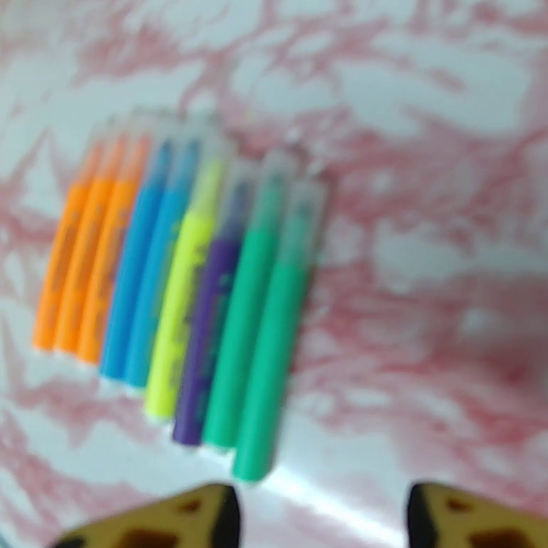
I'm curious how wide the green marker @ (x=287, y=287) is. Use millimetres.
15 millimeters

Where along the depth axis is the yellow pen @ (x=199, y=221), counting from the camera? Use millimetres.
201 millimeters

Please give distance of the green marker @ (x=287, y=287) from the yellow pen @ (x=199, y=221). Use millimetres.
50 millimeters

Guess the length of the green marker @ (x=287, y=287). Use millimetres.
129 millimeters

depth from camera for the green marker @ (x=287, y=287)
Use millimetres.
187 millimeters

